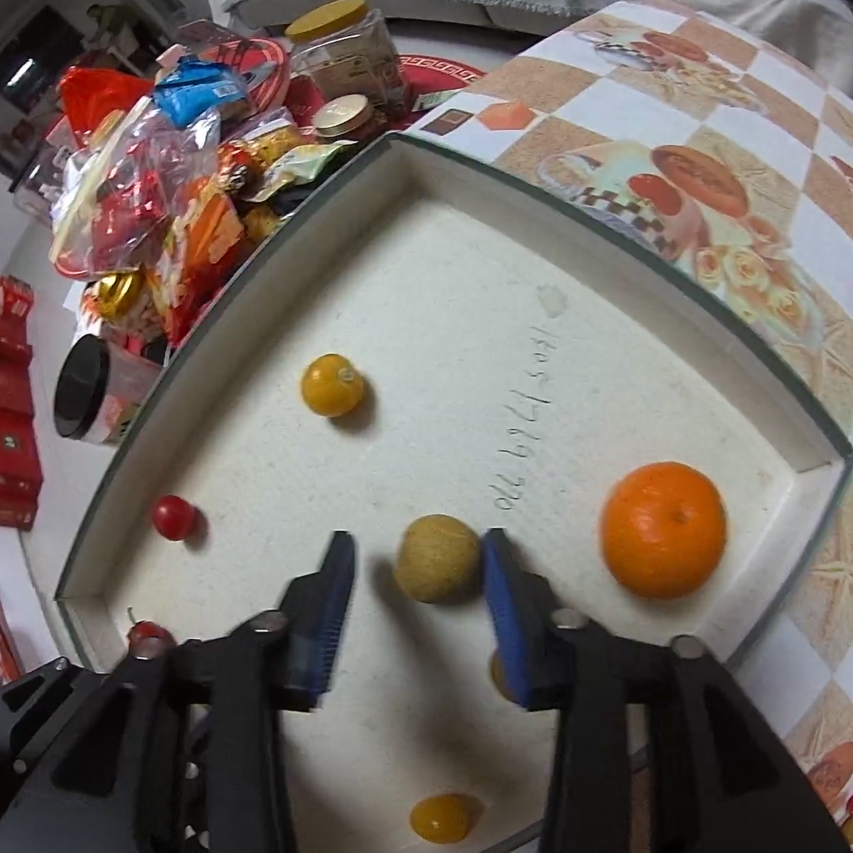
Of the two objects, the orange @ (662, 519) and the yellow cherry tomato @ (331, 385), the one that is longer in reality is the orange.
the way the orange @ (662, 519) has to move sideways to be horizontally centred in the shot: left.
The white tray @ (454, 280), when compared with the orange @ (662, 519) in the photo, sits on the left.
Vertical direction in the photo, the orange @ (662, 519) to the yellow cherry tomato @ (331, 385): up.
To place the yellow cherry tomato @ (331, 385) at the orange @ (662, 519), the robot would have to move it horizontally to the right in the image.
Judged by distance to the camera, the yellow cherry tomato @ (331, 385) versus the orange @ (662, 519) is farther.
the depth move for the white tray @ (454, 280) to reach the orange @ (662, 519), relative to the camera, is closer
